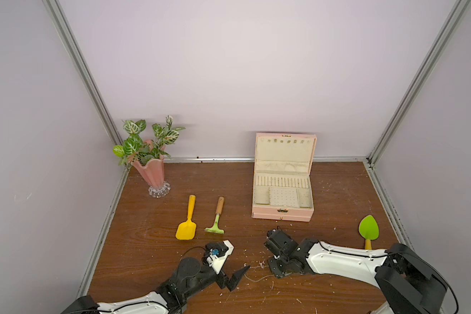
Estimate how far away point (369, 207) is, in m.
1.068
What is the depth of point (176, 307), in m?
0.634
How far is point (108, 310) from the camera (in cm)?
48.9
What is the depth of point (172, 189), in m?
1.138
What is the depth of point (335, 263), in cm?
56.3
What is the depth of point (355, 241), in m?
0.971
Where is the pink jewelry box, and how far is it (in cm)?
(283, 187), 104.9 cm
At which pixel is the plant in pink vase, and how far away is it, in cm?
(148, 156), 96.6 cm
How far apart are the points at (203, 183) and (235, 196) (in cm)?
16.8
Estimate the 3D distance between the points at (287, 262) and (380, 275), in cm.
25.7
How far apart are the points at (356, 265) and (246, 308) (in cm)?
43.2
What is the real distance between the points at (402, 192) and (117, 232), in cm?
121.5
